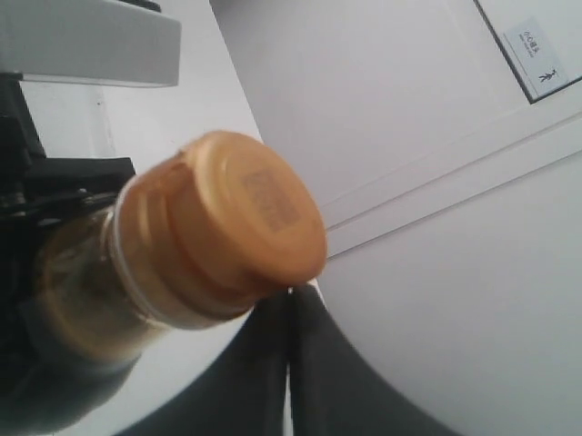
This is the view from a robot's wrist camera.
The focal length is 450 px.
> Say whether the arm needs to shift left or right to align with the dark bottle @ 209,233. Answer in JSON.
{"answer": "left"}
